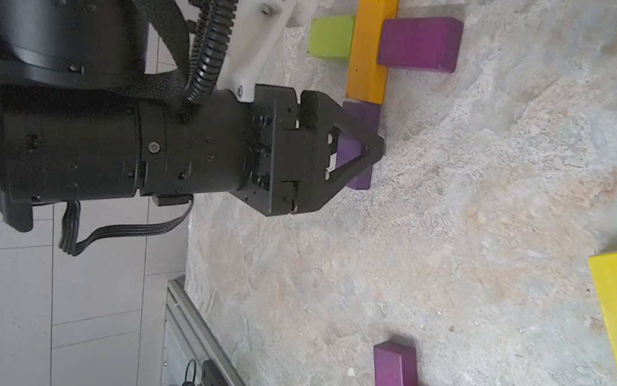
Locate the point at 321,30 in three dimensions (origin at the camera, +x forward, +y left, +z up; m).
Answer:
(0.335, -0.013, 0.130)

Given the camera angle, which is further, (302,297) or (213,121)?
(302,297)

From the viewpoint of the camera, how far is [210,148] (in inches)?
9.72

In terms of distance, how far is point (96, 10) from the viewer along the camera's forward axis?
0.575 feet

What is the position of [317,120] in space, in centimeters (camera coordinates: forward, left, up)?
(25.4, -0.7, 4.3)

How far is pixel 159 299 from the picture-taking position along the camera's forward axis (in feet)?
2.579

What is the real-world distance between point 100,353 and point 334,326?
0.577m

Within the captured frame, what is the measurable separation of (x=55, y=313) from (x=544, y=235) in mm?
754

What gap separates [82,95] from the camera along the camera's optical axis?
20.7 centimetres

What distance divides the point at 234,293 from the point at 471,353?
0.363 m

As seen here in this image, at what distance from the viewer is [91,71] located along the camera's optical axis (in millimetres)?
185

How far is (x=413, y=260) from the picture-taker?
0.271m

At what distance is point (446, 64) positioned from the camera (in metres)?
0.231

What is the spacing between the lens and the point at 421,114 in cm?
26.2

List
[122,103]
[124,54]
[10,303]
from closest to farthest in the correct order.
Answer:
1. [124,54]
2. [122,103]
3. [10,303]

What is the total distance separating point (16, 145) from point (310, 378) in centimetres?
29.6

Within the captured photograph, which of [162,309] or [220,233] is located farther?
[162,309]

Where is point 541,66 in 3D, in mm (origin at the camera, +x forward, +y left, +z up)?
(189, -125, 63)

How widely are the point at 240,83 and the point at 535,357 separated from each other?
0.227m

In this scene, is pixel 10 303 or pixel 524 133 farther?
pixel 10 303

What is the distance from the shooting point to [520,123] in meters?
0.200

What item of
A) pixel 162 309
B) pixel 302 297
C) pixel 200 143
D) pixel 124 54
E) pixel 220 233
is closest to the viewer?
pixel 124 54

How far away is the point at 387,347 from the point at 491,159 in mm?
144
